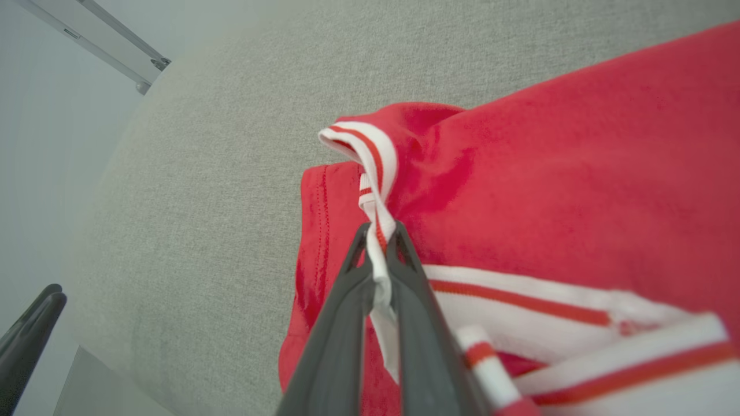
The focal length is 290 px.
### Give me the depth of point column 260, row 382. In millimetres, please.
184 millimetres

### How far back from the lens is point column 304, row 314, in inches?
6 inches

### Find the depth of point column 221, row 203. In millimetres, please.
250 millimetres

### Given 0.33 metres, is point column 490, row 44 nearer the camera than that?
yes

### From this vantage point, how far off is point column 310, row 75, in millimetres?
259 millimetres

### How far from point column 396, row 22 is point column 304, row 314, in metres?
0.23 metres

